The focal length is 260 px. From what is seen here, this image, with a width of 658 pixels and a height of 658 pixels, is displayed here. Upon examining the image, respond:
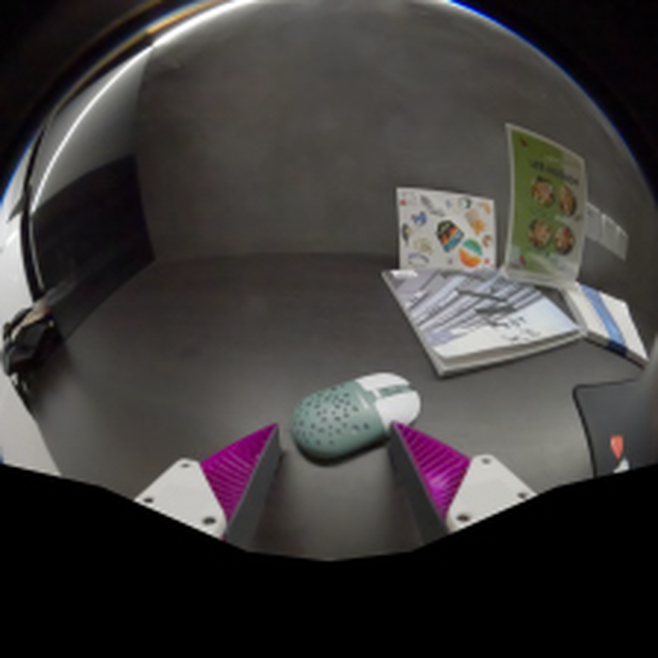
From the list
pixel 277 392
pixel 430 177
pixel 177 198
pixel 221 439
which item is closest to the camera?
pixel 221 439

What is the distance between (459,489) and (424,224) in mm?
435

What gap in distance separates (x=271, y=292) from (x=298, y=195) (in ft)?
0.745

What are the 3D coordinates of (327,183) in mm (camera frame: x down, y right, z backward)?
(-285, -4, -451)

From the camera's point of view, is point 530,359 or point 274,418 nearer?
point 274,418

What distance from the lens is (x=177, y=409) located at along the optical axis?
21.8 cm

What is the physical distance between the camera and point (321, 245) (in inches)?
20.95

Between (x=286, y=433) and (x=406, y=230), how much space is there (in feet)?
1.249

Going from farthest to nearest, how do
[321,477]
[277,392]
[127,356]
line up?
[127,356] → [277,392] → [321,477]

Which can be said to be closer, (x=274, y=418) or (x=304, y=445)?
(x=304, y=445)

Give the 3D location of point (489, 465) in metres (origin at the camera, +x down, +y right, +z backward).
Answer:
(0.061, 0.070, -0.084)

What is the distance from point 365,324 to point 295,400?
0.462ft

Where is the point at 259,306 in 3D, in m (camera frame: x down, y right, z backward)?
(-0.031, -0.103, -0.370)

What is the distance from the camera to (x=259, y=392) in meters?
0.239

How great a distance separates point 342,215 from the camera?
19.12 inches

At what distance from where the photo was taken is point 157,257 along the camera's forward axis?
2.076 ft

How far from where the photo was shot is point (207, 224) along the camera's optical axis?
1.802 feet

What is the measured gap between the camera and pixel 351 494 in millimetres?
155

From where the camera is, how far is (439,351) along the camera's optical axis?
0.253 m

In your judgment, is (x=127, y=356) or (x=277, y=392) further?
(x=127, y=356)

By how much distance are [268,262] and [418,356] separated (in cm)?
37.5

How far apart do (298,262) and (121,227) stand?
0.677m

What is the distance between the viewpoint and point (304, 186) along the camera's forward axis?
0.463m
